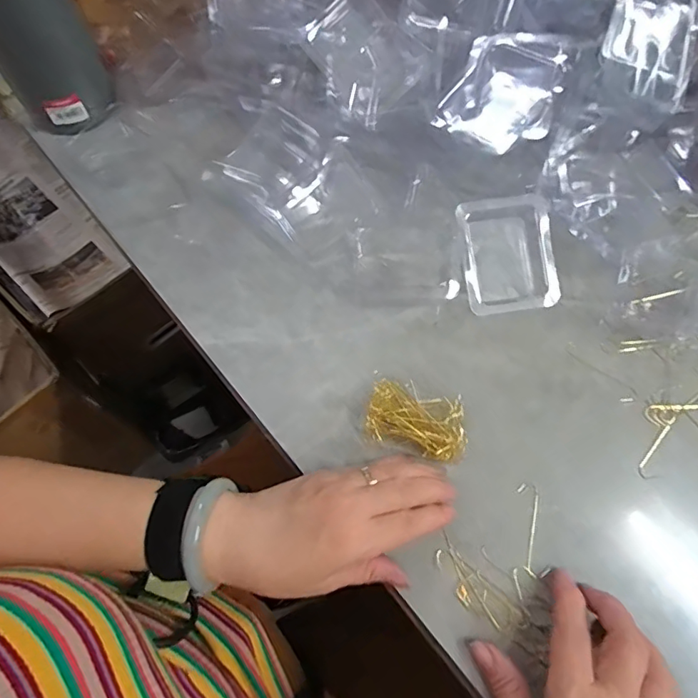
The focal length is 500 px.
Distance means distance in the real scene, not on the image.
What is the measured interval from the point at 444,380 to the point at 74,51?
0.52 metres

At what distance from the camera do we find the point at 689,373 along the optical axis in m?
0.40

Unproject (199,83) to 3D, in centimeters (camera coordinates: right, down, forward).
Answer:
(-14.4, -25.5, 47.7)

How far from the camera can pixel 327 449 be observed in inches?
14.48

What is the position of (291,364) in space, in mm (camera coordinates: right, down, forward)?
(-46, 12, 397)

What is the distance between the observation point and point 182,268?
0.43 m

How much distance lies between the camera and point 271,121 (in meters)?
0.46

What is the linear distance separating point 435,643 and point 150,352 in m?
0.88

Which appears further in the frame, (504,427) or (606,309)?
(606,309)

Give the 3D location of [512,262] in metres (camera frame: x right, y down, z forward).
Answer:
(0.144, -0.077, 0.439)

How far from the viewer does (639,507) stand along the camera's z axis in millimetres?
360

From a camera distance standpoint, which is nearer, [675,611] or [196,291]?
[675,611]

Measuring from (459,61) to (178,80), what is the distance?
0.26 metres

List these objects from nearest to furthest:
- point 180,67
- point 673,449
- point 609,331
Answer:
point 673,449
point 609,331
point 180,67

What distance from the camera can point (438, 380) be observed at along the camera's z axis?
1.275 ft

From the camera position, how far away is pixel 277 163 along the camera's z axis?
0.48 meters

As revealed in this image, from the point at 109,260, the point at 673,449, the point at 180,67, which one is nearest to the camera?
the point at 673,449

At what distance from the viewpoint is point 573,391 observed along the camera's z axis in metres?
0.39

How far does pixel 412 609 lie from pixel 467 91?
39.2cm

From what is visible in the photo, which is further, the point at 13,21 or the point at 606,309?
the point at 13,21

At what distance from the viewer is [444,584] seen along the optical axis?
33.5 cm

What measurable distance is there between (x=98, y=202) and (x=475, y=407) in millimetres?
376

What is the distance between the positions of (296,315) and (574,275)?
0.788 feet
